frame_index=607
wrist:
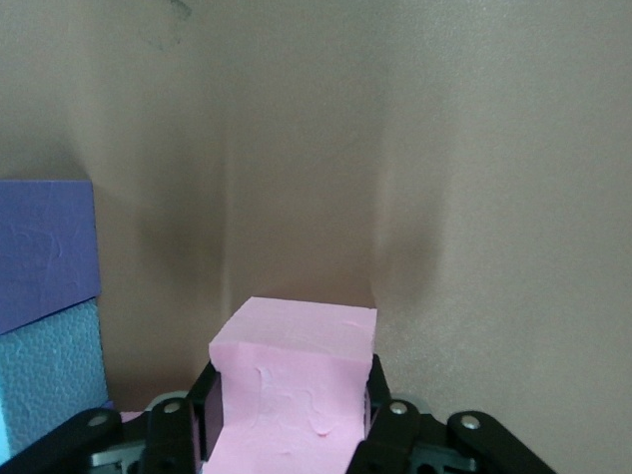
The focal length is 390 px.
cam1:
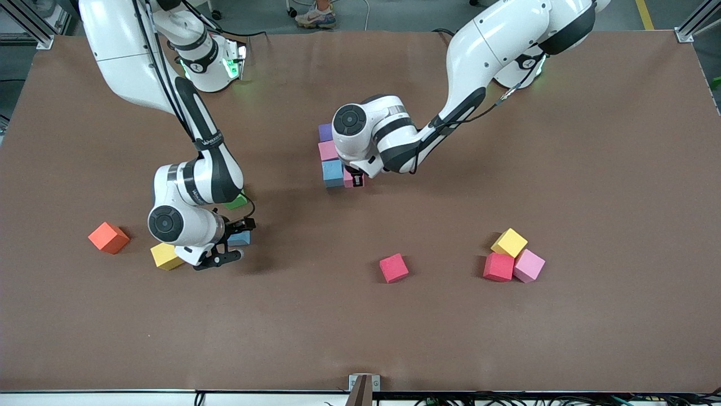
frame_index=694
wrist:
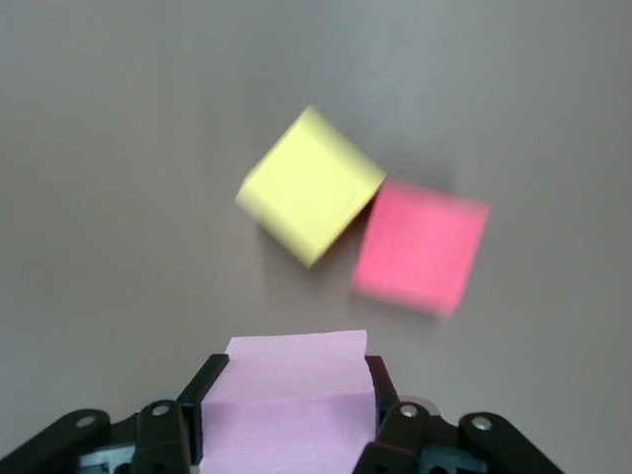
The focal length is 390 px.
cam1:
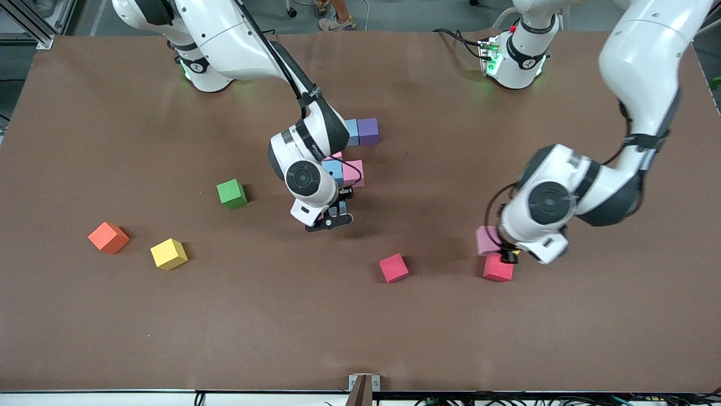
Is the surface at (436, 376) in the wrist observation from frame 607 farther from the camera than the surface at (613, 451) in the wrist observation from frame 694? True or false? False
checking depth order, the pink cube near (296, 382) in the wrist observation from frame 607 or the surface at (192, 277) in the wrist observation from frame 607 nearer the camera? The pink cube near (296, 382) in the wrist observation from frame 607
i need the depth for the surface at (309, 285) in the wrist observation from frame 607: About 188 mm
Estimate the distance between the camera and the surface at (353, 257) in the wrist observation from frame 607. About 183 mm
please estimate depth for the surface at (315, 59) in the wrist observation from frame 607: About 175 mm
